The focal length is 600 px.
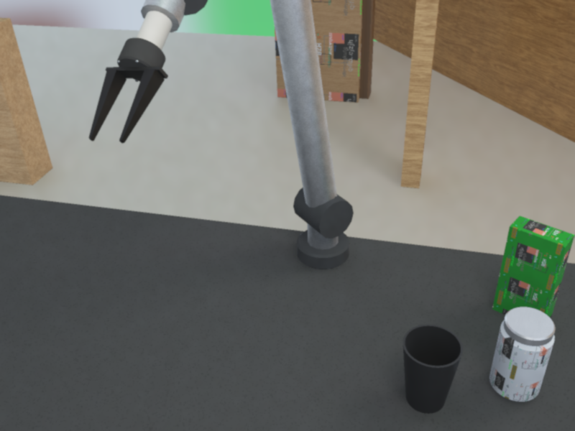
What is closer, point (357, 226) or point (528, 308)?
point (528, 308)

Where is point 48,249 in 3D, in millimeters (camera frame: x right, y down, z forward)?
(-496, 71, 1245)

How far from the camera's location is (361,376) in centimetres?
93.7

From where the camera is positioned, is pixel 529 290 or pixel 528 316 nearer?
pixel 528 316

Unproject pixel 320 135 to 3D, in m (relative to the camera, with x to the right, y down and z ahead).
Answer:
(0.055, -0.135, 1.011)

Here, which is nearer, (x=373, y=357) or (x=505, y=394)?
(x=505, y=394)

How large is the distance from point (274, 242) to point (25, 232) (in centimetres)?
54.6

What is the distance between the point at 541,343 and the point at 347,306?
0.35 meters

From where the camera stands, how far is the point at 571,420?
33.72 inches

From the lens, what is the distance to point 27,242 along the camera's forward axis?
1269mm

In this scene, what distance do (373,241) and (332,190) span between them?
0.648 ft

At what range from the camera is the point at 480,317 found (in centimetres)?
103.6

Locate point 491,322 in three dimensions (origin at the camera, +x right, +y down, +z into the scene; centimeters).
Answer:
(34.9, 18.3, 102.6)

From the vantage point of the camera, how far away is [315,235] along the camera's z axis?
1.14m

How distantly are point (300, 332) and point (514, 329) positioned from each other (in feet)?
1.16

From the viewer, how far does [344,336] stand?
100.9 centimetres

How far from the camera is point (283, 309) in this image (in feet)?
3.51

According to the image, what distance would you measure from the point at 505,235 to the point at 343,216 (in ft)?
6.03

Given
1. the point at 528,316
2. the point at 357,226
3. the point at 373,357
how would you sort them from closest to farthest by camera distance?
the point at 528,316 → the point at 373,357 → the point at 357,226

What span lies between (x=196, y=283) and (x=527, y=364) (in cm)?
59.6

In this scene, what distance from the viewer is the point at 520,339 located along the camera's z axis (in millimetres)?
824

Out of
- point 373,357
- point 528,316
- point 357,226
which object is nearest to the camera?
point 528,316

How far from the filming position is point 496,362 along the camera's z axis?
881mm
